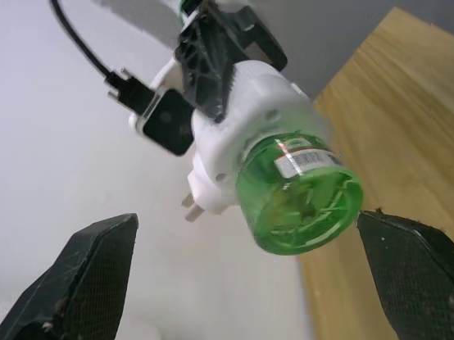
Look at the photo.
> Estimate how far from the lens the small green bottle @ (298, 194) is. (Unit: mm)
approximately 107 millimetres
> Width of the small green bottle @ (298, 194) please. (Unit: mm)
approximately 38 millimetres
